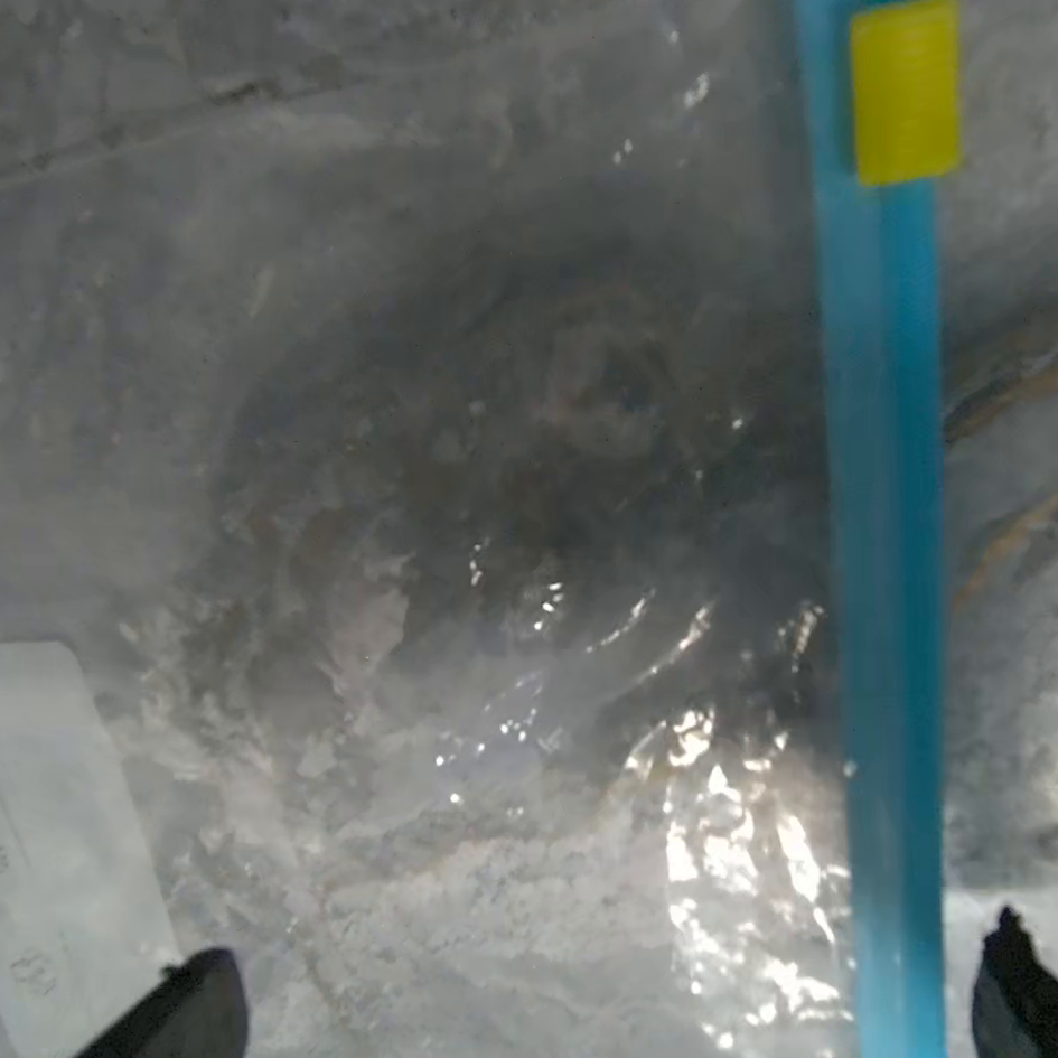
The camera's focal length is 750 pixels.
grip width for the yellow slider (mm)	10
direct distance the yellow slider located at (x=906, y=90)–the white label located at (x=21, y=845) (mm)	189
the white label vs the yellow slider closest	yellow slider
